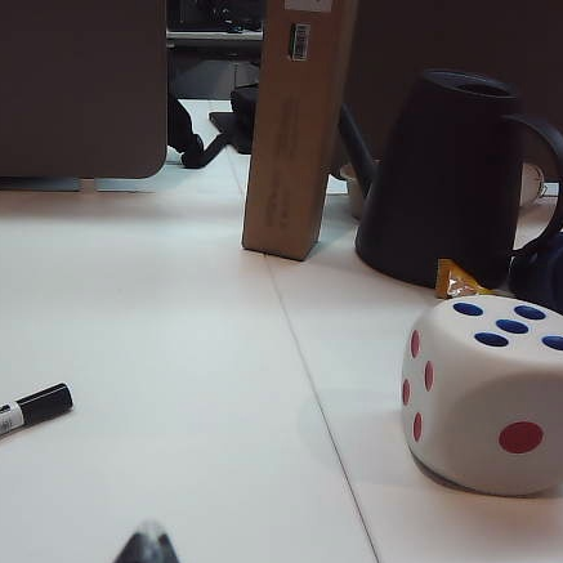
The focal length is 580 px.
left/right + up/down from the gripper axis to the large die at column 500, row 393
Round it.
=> Right by 15 centimeters / down by 10 centimeters
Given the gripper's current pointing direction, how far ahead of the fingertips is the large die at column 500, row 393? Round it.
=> 16 centimeters
